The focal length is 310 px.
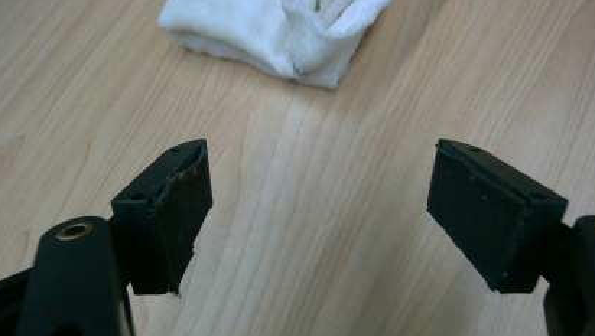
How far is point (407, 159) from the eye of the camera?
0.15 metres

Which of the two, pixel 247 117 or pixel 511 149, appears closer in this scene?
pixel 511 149

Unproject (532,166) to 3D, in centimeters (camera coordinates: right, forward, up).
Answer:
(10.2, 13.5, 0.1)

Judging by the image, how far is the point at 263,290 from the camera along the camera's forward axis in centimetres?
14.6

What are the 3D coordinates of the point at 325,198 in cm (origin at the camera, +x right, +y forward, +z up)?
(1.4, 15.3, -1.5)

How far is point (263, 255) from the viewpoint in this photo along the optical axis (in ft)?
0.50

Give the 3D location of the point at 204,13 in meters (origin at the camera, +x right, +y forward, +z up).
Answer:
(-0.053, 0.179, 0.089)

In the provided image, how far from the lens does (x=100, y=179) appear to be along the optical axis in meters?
0.19

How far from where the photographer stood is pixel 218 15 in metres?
0.18

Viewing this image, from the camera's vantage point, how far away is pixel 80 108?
0.723 ft

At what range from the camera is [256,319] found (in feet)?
0.47

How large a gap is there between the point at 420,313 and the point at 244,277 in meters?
0.08

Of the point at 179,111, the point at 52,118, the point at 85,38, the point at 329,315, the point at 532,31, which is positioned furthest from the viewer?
the point at 85,38

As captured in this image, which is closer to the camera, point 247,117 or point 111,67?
point 247,117

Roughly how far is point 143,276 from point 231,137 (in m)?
0.12

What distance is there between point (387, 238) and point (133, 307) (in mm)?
131

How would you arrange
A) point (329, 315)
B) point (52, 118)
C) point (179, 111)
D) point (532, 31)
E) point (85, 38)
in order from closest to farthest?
point (329, 315) → point (532, 31) → point (179, 111) → point (52, 118) → point (85, 38)

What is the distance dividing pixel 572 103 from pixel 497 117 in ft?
0.10

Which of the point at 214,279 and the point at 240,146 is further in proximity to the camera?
the point at 240,146

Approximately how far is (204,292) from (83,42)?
0.734 feet

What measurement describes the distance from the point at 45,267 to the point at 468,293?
137 millimetres

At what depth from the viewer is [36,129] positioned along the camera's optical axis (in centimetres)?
22.5

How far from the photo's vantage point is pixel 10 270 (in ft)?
0.61
